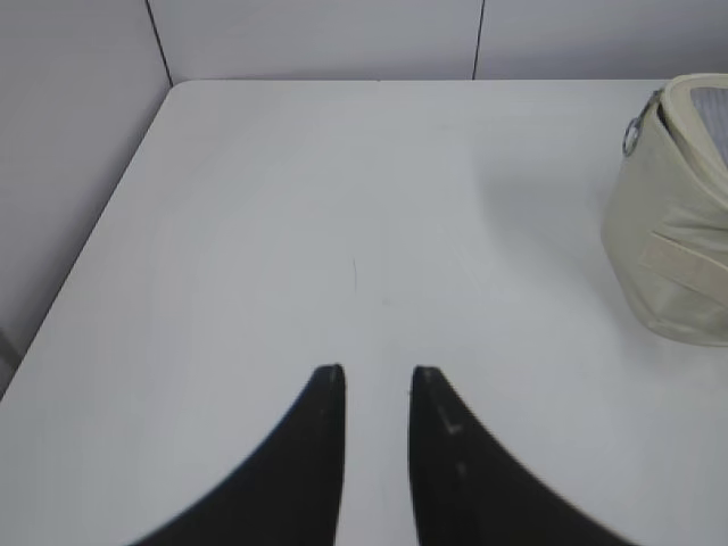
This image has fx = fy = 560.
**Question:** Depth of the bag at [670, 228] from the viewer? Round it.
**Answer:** ~38cm.

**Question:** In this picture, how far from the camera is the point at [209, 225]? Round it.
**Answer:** ~51cm.

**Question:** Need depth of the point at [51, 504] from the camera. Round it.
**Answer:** ~34cm.

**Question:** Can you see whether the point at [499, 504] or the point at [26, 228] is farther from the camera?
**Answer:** The point at [26, 228].

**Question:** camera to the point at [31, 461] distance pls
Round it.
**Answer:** ~36cm.

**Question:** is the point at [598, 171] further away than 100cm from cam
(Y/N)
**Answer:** N.

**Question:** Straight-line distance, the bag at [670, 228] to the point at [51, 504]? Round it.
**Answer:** ~43cm.

